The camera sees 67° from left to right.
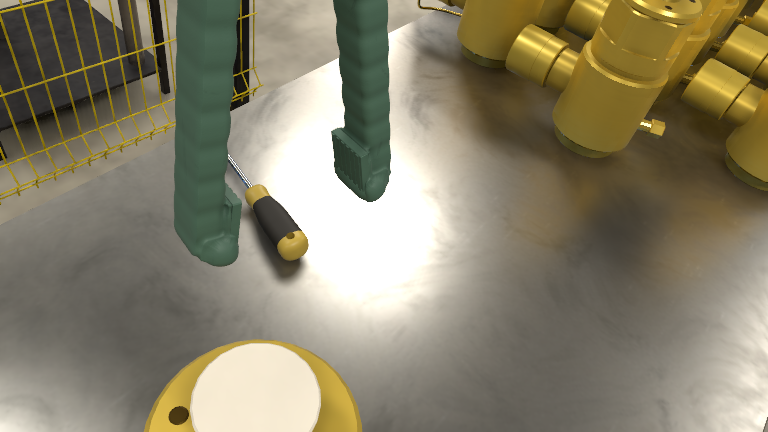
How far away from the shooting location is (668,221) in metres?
0.761

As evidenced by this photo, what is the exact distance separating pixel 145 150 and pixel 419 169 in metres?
1.405

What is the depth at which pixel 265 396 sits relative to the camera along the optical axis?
242mm

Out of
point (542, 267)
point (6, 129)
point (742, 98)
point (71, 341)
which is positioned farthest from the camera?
point (6, 129)

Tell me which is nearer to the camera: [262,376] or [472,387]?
[262,376]

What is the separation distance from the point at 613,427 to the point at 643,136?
0.499 m

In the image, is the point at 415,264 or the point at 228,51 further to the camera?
the point at 415,264

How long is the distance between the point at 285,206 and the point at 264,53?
72.82 inches

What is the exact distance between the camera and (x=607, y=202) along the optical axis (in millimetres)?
765

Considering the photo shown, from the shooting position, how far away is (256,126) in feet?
2.453

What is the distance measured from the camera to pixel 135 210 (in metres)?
0.623

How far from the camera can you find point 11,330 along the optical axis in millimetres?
511

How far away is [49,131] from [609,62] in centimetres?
177.5

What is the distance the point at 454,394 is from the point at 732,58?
0.768 metres

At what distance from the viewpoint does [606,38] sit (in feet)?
2.343

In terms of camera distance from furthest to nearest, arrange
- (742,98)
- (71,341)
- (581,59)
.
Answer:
(742,98), (581,59), (71,341)

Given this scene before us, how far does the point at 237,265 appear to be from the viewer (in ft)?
1.962

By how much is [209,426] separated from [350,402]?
0.075 metres

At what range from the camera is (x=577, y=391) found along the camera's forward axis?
567 mm

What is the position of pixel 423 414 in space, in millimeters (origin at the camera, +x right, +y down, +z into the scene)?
(36, 180, 524)

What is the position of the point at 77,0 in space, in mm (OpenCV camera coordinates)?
(-1158, -814, 2183)

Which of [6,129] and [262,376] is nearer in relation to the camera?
[262,376]

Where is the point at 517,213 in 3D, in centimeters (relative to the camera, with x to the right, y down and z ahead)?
(16.7, -0.3, 72.2)
